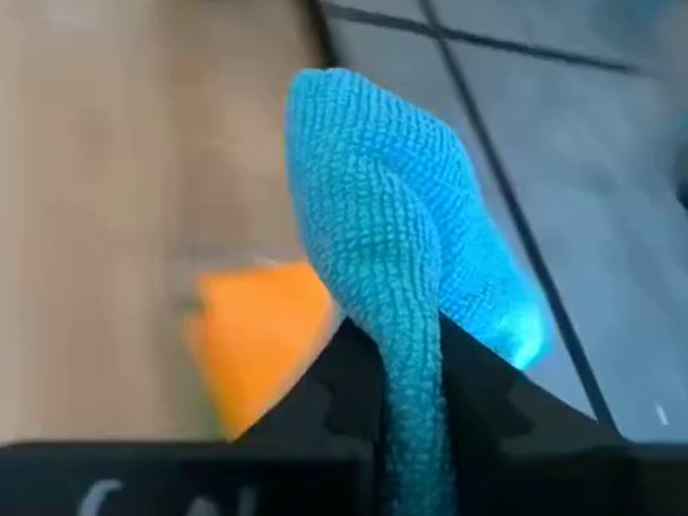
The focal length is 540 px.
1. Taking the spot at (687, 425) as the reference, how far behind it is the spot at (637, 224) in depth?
Roughly 0.46 m farther from the camera.
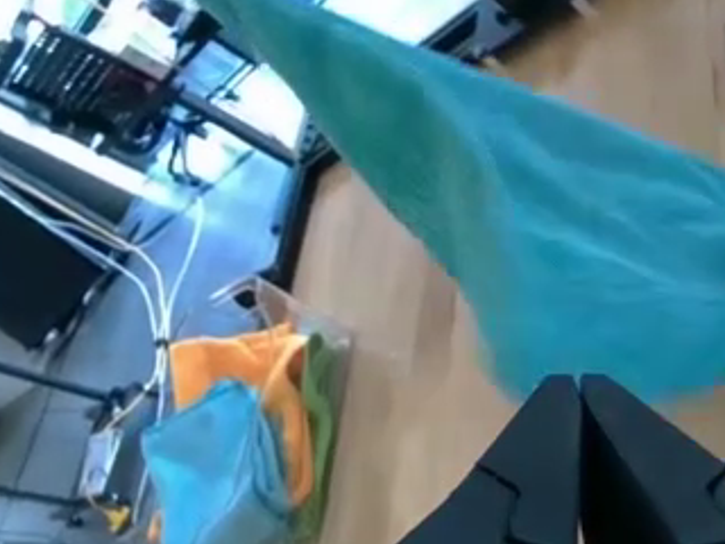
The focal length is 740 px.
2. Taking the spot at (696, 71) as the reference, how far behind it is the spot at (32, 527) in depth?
Roughly 3.09 m farther from the camera.
